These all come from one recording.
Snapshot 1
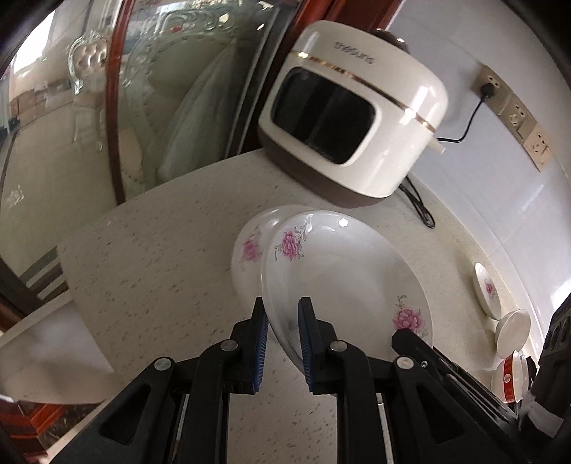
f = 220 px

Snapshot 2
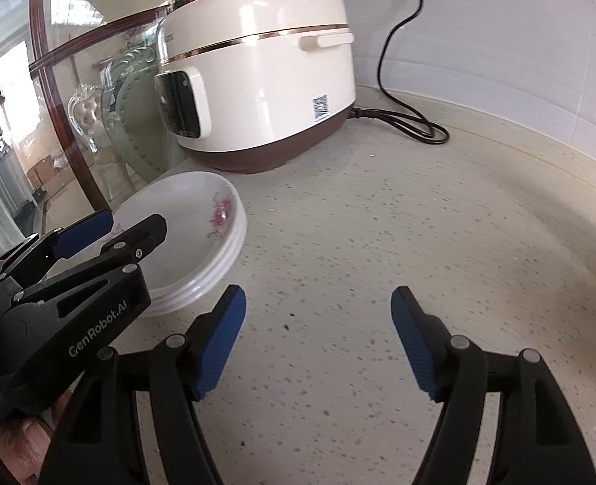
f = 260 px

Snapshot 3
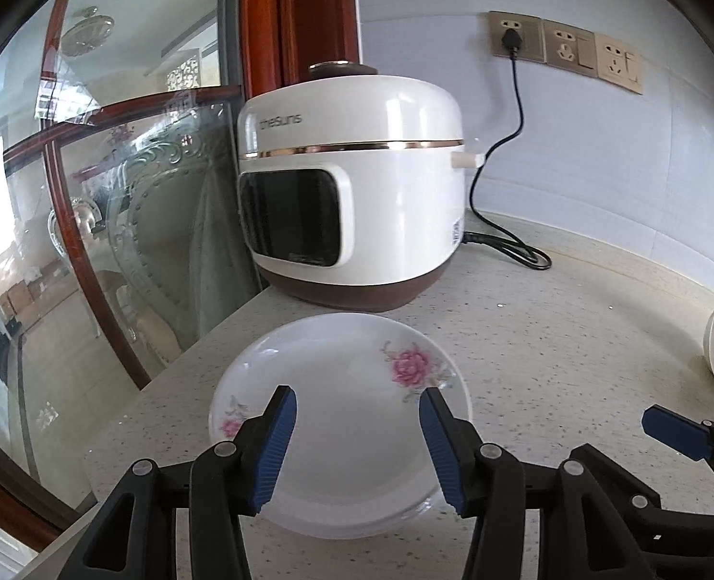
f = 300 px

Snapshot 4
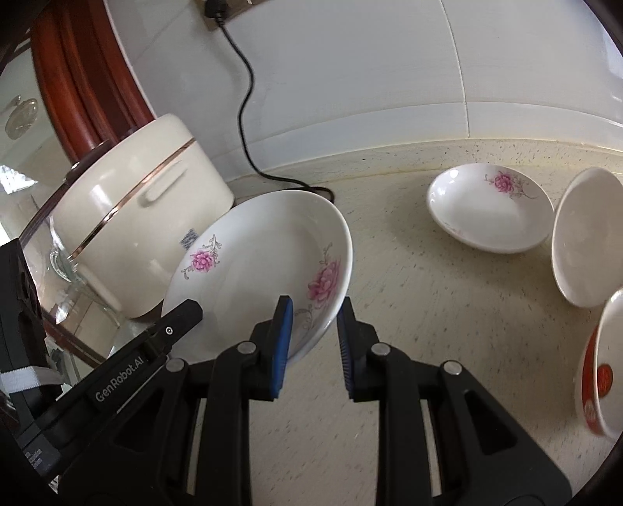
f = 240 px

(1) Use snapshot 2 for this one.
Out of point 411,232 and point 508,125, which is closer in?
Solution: point 411,232
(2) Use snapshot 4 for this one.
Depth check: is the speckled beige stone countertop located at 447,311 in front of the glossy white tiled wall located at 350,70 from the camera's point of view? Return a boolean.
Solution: true
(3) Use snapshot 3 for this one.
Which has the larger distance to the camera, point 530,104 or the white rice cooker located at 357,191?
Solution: point 530,104
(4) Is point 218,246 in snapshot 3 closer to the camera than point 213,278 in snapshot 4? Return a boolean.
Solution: false
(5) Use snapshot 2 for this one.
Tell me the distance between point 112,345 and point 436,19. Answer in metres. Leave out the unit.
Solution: 0.572
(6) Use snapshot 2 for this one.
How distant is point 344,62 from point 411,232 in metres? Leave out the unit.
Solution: 0.184
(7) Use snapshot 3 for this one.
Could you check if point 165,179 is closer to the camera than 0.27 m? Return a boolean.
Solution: false
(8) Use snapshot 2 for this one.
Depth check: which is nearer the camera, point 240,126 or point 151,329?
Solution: point 151,329
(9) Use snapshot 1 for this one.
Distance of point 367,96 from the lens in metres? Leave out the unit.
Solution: 0.157
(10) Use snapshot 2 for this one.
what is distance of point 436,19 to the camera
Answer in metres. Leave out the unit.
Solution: 0.250
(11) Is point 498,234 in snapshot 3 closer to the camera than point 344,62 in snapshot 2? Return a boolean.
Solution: false
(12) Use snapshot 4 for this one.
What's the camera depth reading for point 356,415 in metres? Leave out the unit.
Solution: 0.132
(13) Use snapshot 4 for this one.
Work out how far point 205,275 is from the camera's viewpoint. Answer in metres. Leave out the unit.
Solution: 0.174
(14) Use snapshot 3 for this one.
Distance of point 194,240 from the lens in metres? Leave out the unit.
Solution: 0.535
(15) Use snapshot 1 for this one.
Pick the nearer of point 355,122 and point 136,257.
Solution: point 136,257
